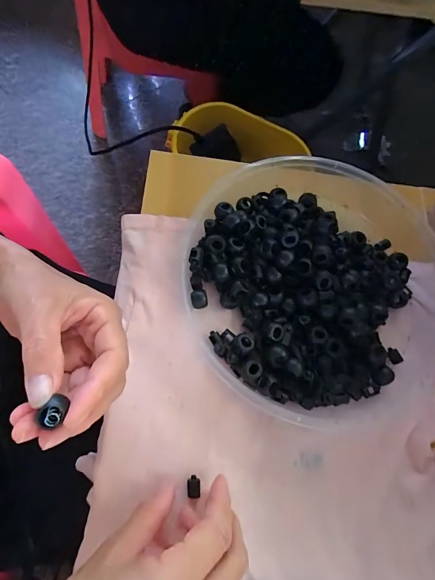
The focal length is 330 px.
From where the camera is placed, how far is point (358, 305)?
289 mm

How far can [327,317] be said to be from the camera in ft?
0.933

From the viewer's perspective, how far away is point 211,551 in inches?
7.22

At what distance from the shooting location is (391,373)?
28.5cm

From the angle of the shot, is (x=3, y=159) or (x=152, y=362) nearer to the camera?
(x=152, y=362)

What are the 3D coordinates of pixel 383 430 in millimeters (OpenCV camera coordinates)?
(134, 115, 274)

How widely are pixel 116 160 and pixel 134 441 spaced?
2.853 feet

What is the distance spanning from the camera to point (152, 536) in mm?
198

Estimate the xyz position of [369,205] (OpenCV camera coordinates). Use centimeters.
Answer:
(15.0, -8.3, 33.6)

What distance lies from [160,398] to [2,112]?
104.1 centimetres

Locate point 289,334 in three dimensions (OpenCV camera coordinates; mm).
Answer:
(60, 38, 282)

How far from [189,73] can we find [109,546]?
2.441 ft

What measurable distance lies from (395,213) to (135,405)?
0.984 feet

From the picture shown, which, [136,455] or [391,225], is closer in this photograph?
[136,455]

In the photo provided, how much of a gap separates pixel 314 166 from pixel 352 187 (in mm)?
44

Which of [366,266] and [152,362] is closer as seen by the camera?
[152,362]

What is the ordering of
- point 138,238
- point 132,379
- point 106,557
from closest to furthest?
point 106,557 < point 132,379 < point 138,238

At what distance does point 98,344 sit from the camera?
19.3cm

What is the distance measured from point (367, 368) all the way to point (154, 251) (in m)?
0.214

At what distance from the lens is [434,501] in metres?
0.267

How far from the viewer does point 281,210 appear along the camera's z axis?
0.308 meters

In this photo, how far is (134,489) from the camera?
0.236 metres

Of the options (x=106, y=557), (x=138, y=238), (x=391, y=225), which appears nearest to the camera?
(x=106, y=557)
